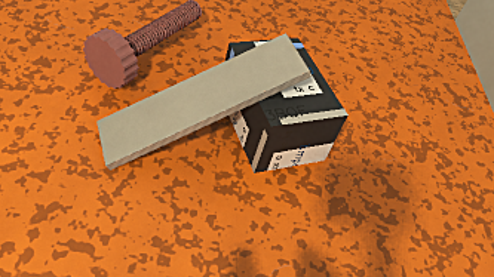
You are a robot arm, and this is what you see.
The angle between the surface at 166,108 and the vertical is 62°.
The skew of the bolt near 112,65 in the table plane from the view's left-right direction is 55°.
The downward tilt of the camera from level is 48°.
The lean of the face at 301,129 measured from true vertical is 1°.
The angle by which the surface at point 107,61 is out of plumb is 0°.
